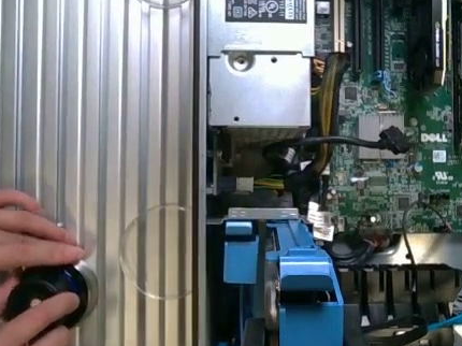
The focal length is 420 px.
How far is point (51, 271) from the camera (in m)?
0.379
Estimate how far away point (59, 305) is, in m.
0.360
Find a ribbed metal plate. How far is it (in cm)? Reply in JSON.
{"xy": [119, 125], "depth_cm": 42.9}
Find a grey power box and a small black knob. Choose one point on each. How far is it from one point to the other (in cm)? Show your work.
Grey power box: at (255, 17), depth ≈ 26.0 cm
Small black knob: at (46, 293), depth ≈ 36.7 cm
Offset across the image ≈ 27.4 cm
Depth offset = 36.7 - 26.0 = 10.7 cm
Total distance = √(offset across the image² + depth offset²) = √(27.4² + 10.7²) = 29.4 cm
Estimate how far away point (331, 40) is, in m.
0.406
